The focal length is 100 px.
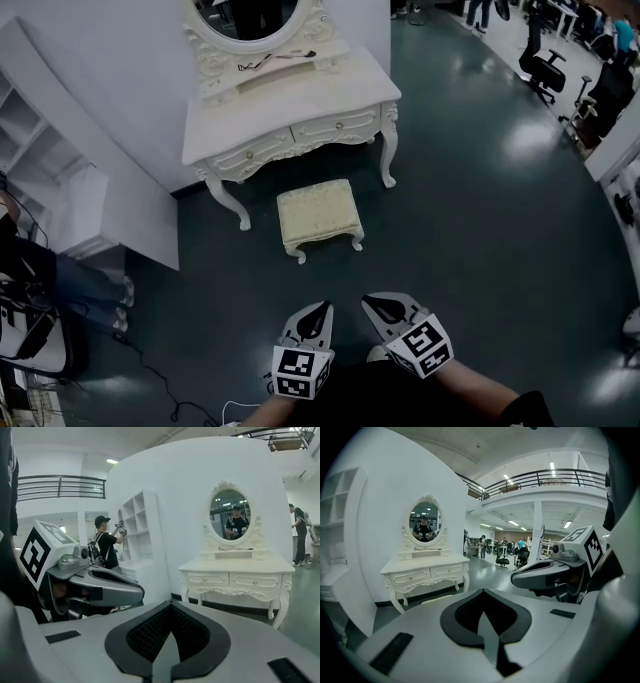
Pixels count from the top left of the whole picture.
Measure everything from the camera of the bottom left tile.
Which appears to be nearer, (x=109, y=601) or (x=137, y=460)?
(x=109, y=601)

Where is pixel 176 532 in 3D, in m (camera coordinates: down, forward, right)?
(-0.326, 1.473, 0.231)

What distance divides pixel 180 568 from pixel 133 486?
2081 mm

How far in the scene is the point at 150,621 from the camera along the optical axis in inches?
3.09

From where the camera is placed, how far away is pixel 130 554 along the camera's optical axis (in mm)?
2109

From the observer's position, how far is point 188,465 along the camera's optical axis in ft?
3.528

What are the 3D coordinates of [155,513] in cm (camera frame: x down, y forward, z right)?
(-66.7, 160.6, -8.2)

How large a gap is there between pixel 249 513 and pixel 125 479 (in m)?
2.735

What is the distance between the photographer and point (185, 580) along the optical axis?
102.7cm

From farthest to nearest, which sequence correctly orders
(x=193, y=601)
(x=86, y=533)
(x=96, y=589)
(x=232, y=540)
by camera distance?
(x=86, y=533) → (x=193, y=601) → (x=232, y=540) → (x=96, y=589)

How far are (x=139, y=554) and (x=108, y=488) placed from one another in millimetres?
2796

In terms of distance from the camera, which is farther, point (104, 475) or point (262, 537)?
point (104, 475)

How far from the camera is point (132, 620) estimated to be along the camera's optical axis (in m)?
0.074

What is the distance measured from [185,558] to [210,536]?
0.500 metres

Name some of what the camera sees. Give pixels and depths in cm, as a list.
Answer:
- table (236, 575): 66.6 cm

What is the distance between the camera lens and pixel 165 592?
1742 mm

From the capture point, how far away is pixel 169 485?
135.8cm

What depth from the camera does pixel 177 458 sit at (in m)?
1.154
